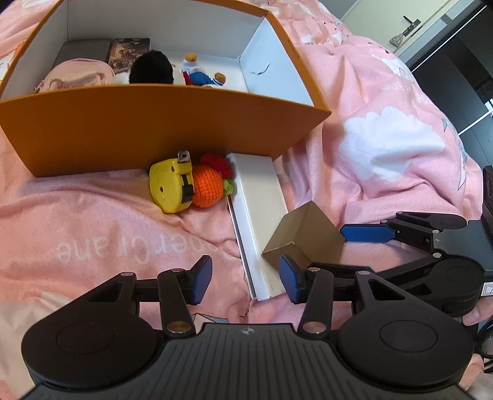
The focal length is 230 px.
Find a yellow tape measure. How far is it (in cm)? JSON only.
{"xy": [171, 184], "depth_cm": 19.4}
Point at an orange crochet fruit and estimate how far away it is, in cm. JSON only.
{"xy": [206, 190], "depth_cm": 21.0}
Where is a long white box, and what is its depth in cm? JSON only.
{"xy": [258, 215], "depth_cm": 23.3}
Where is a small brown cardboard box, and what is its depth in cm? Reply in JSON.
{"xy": [305, 237], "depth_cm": 19.3}
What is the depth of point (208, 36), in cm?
27.9
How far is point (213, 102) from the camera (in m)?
0.157
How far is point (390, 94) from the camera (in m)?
0.250
